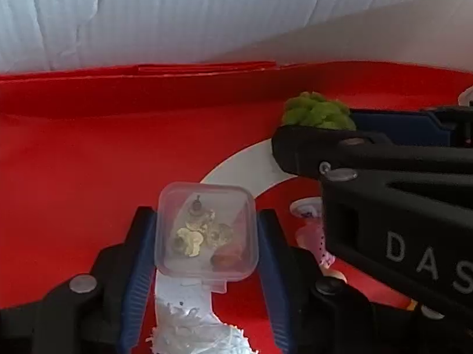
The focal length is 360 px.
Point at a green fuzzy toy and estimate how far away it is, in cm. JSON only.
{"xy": [309, 110], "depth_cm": 13.6}
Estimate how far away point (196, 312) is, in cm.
11.3
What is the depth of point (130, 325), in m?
0.073
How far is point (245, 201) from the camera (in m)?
0.123
